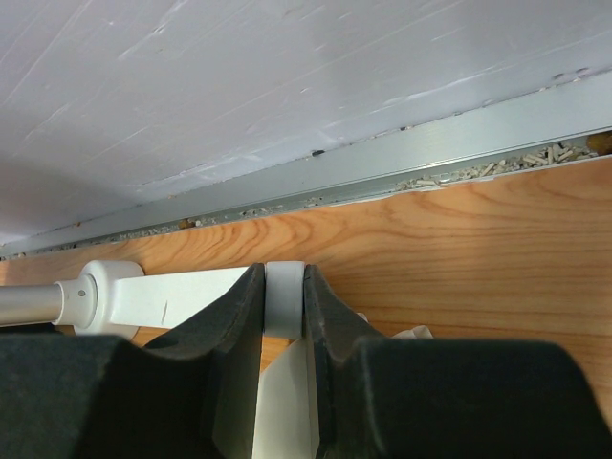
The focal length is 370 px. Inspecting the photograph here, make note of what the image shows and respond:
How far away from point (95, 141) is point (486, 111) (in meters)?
0.205

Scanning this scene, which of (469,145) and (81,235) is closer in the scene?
(469,145)

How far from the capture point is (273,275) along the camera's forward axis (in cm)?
13.8

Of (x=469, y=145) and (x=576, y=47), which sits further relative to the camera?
(x=469, y=145)

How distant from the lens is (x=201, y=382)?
61mm

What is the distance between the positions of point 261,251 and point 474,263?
0.102 meters

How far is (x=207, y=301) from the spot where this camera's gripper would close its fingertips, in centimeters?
5.2

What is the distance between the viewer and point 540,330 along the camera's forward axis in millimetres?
105

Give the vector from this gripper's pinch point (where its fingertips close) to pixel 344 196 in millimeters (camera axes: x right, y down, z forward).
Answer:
(27, -35, 37)

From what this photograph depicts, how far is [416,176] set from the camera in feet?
0.528

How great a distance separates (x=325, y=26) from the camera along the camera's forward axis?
119 mm

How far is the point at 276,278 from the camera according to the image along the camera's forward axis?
5.39 inches

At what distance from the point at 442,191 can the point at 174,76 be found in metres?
0.115

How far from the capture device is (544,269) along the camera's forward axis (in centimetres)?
10.9

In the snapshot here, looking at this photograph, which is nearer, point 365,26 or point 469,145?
point 365,26

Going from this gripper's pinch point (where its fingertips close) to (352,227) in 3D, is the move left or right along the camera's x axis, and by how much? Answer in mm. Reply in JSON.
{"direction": "right", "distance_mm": 27}

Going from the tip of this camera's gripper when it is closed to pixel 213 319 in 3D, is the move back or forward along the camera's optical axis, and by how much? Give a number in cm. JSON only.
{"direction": "back", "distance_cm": 5.9}

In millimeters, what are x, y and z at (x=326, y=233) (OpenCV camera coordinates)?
(10, 3, 163)

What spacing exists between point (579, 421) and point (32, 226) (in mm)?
590

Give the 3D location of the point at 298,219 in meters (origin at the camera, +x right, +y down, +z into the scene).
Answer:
(-0.002, -0.004, 0.176)

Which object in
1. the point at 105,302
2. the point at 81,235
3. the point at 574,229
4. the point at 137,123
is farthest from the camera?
the point at 81,235

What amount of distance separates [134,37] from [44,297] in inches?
6.90

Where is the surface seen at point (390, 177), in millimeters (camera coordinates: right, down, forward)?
(40, -23, 170)

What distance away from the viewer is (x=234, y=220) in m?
0.246

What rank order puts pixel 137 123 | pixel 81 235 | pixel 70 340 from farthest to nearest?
pixel 81 235 > pixel 137 123 > pixel 70 340

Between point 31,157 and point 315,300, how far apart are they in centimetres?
24.1

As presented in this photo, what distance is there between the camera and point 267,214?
22.3 cm
